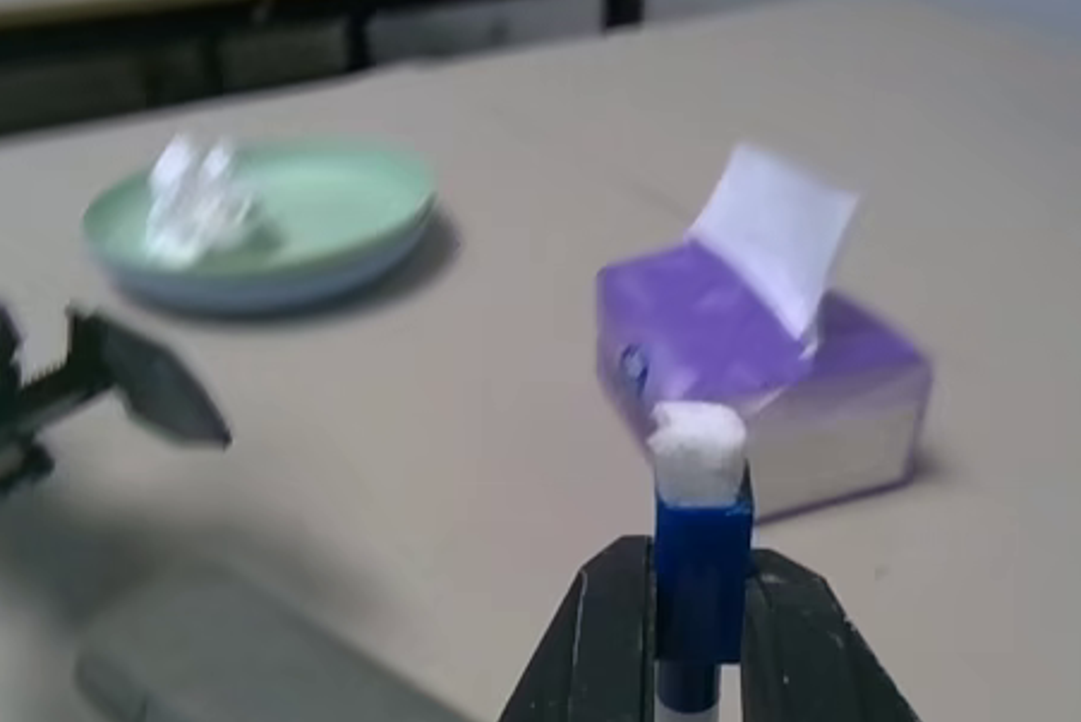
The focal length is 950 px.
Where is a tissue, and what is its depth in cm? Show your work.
Pixel: (200, 202)
Endpoints: (152, 201), (252, 201)
Size in the image = 252 − 152 = 100 px
Physical size ≈ 5.3 cm
Depth = focal length × physical size / size in the image = 950 × 5.3 / 100 = 50.4 cm
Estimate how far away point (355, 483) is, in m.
0.39
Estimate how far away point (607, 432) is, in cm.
41.9
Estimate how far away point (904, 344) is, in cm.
35.8
